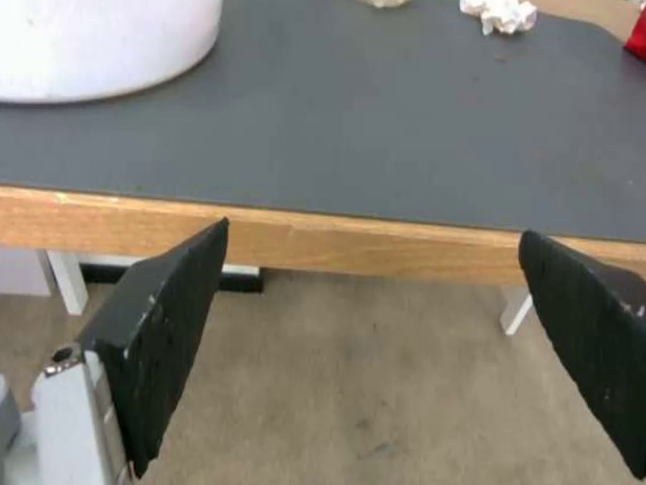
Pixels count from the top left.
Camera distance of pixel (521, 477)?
91.5 centimeters
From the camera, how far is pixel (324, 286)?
121.4 centimeters
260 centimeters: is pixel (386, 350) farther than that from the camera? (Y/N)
N
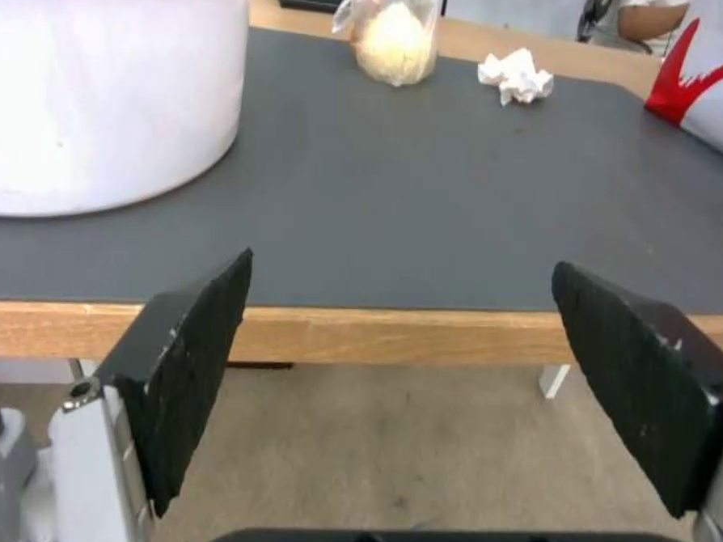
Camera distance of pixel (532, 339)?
20.2 centimeters
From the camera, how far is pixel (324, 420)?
105.7 centimeters
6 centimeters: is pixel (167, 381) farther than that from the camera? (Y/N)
Y
